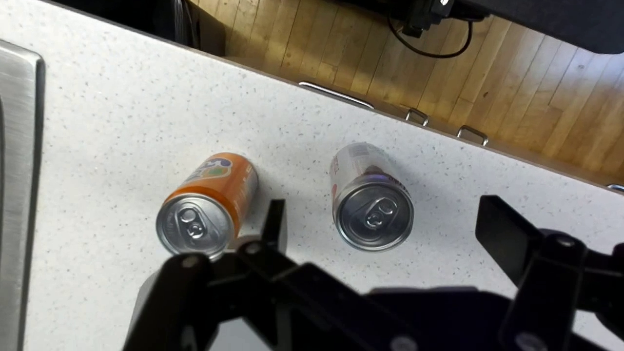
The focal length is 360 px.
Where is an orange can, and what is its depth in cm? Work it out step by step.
Position in the image: (202, 212)
Edge pixels: (181, 183), (239, 230)
Apparent span = sqrt((239 - 181)**2 + (230 - 183)**2) = 75 px
True span ~ 5.1 cm
Depth = focal length * true span / apparent span = 360 * 5.1 / 75 = 24.5 cm
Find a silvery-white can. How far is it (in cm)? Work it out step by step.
Position in the image: (371, 200)
Edge pixels: (333, 215), (399, 181)
Apparent span = sqrt((399 - 333)**2 + (215 - 181)**2) = 74 px
True span ~ 4.9 cm
Depth = focal length * true span / apparent span = 360 * 4.9 / 74 = 23.8 cm
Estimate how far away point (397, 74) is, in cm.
110.2
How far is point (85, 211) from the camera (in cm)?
35.2
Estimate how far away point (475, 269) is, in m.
0.377
